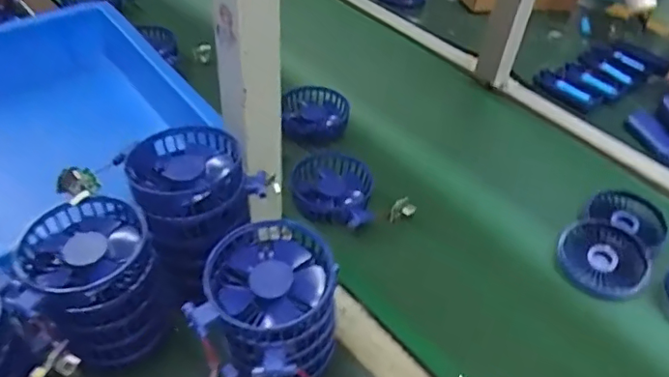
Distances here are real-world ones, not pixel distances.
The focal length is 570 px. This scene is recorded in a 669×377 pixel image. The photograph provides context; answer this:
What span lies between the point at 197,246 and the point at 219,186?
54 millimetres

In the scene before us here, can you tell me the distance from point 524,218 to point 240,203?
33.3cm

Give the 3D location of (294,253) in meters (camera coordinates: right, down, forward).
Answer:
(-0.030, 0.048, 0.423)

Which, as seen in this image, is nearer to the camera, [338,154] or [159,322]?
[159,322]

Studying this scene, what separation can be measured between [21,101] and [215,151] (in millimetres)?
330

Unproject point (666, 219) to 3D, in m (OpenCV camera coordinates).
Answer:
(0.368, 0.035, 0.634)

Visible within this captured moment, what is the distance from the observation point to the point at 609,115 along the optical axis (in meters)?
0.772

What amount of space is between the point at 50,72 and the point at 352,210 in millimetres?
423

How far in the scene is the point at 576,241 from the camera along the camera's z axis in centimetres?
59.5

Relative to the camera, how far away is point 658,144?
0.712 metres

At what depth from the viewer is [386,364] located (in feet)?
1.586

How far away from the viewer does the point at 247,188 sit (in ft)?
1.528

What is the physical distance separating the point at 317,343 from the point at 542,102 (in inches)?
21.33

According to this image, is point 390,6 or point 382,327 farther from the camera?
point 390,6

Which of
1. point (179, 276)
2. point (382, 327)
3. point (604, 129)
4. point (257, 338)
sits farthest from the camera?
point (604, 129)

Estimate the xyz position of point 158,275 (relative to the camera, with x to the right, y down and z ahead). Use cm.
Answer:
(-13.3, 6.6, 43.2)

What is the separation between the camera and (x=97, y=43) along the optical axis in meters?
0.769

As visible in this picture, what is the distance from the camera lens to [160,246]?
1.409 ft

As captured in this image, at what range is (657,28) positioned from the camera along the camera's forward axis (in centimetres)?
101.5

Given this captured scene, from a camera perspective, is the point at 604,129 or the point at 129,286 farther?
the point at 604,129

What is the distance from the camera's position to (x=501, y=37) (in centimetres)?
75.5

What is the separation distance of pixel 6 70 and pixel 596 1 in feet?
3.076

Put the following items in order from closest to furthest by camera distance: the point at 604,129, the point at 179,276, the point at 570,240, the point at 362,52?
1. the point at 179,276
2. the point at 570,240
3. the point at 604,129
4. the point at 362,52
